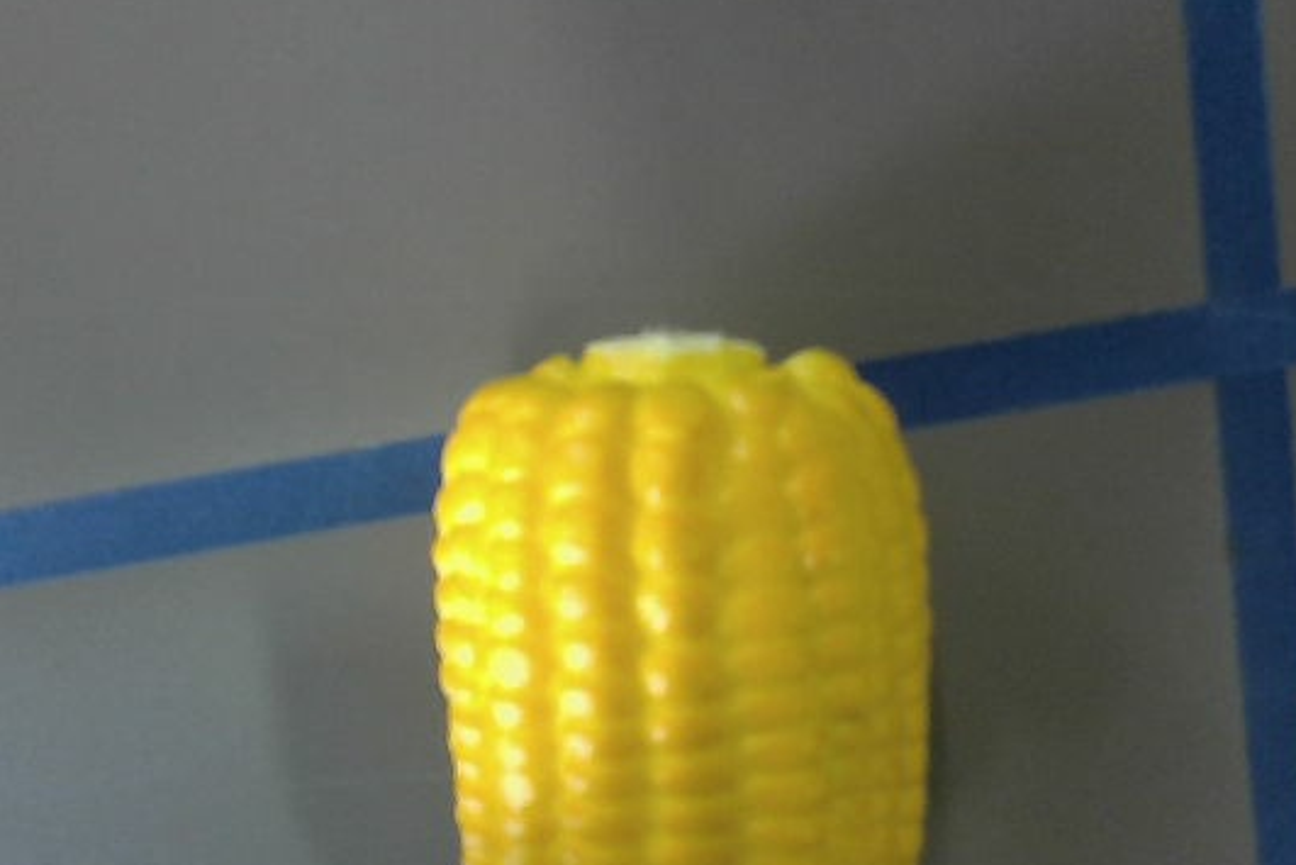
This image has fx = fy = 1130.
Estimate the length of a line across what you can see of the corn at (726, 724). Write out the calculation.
Physical size ≈ 4.6 cm
Endpoints: (449, 724), (924, 724)
Apparent size = 924 - 449 = 475 px
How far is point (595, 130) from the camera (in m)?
0.143
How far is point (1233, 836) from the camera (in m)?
0.161
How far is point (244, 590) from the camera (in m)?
0.152
